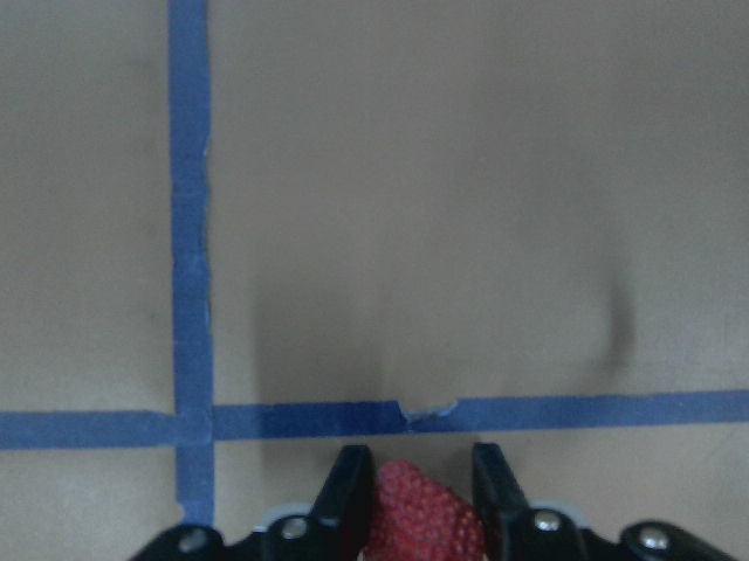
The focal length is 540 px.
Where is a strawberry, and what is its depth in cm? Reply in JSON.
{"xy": [423, 523], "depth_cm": 12.5}
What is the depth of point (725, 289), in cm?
15.7
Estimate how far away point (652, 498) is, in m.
0.161
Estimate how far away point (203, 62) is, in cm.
13.2
